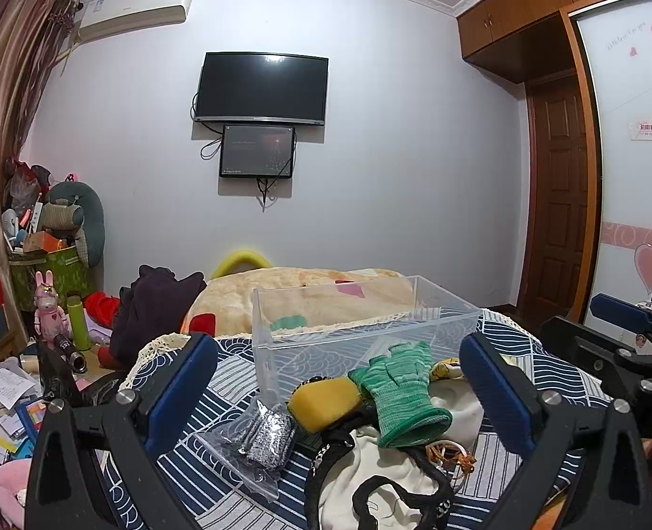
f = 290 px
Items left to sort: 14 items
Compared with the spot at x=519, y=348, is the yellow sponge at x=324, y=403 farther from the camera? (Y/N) N
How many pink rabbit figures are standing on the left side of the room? One
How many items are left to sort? There are 14 items left to sort.
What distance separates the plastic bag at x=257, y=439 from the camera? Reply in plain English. In this image, the depth of the plastic bag at x=257, y=439 is roughly 0.20 m.
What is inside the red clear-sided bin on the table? The bin is colourless, not red.
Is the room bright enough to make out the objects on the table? Yes, the room is evenly lit and the objects on the table are easy to see.
